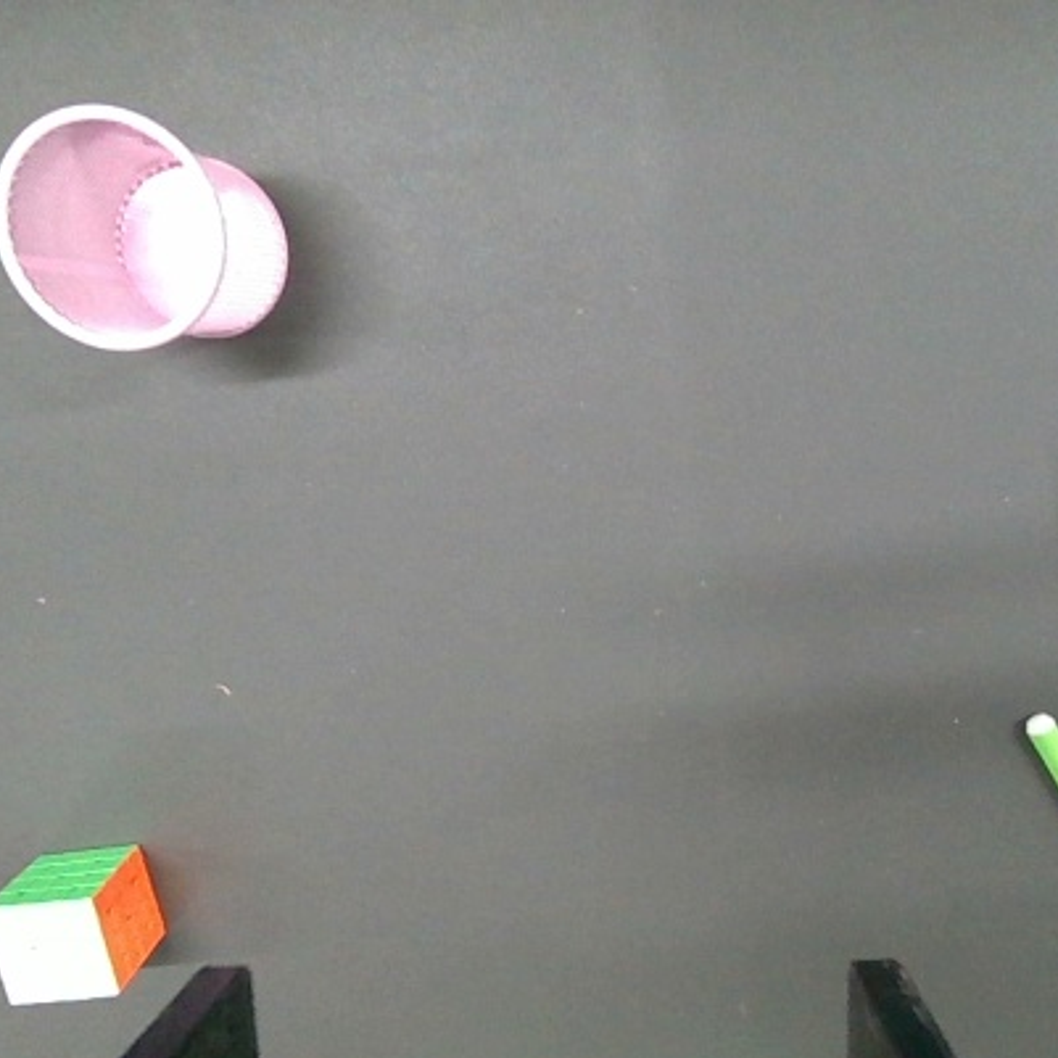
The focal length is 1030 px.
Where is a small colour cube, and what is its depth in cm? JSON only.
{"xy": [75, 919], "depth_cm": 53.5}
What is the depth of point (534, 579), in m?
0.540
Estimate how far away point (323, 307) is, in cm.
50.1
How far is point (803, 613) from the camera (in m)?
0.545
